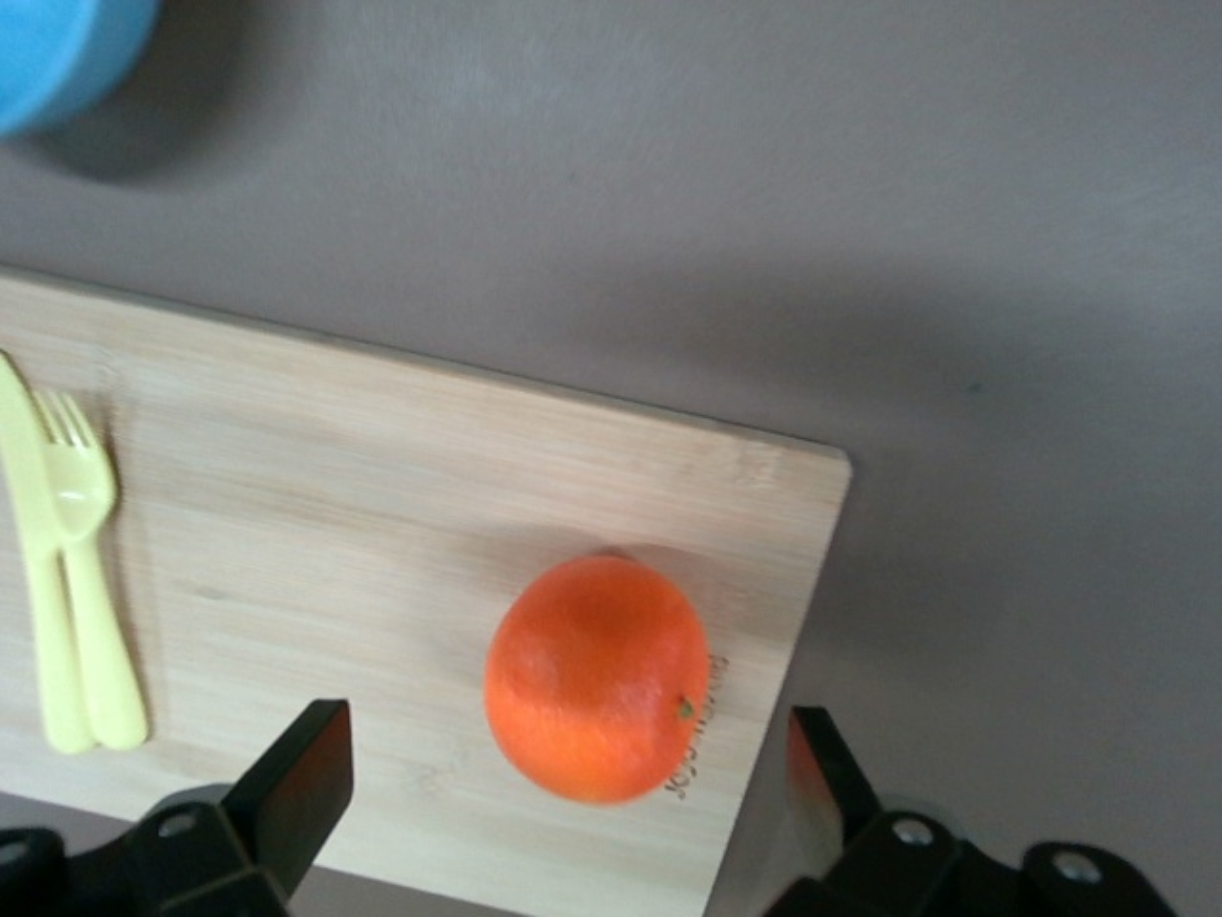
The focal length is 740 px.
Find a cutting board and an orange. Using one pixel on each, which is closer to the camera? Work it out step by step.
Cutting board: pixel (344, 535), depth ≈ 27.2 cm
Orange: pixel (594, 677), depth ≈ 20.9 cm
Compare the depths: 20.9 < 27.2
Closer: orange
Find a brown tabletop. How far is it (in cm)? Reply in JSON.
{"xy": [860, 228], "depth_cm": 23.6}
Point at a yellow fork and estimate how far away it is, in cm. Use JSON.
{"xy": [88, 575], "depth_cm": 28.3}
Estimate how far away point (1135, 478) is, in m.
0.256
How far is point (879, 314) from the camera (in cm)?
24.4
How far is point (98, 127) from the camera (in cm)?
24.4
